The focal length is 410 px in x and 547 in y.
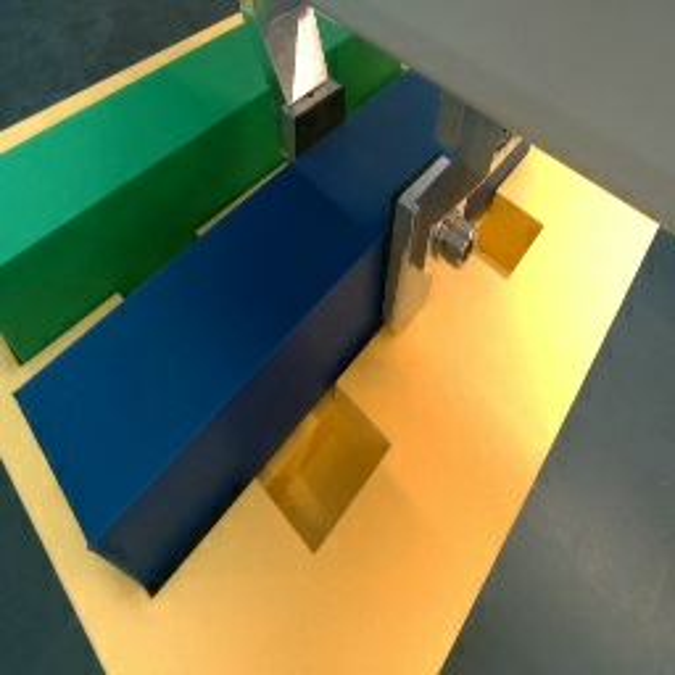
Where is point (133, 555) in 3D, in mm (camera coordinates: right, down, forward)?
(-42, 34, 87)

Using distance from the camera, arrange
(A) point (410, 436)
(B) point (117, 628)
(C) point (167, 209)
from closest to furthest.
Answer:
(B) point (117, 628)
(A) point (410, 436)
(C) point (167, 209)

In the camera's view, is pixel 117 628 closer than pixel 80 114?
Yes

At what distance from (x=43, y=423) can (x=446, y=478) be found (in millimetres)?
100

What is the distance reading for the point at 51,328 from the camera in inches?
5.10

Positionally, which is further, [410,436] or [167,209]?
[167,209]

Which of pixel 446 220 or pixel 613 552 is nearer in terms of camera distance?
pixel 446 220

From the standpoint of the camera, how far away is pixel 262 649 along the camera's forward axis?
0.096 metres

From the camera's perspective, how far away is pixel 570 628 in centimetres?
14.9

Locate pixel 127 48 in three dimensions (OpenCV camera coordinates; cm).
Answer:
(-13.8, -15.0, 28.1)

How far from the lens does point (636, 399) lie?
19.5cm

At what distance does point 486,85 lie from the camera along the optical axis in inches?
2.33

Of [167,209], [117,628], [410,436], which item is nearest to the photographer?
[117,628]

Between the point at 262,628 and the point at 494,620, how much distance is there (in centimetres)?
9.5

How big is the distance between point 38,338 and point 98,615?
0.223 ft

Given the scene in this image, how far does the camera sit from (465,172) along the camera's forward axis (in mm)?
107

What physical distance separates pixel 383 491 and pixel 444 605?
2.6cm

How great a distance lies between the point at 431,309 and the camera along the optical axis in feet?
0.475

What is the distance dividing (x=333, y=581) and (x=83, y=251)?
0.104 metres

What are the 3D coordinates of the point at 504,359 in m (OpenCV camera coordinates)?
(0.058, 0.005, 0.137)

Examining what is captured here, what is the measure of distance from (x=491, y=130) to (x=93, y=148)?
122mm

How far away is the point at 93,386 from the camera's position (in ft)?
0.294

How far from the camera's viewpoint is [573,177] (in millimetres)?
184
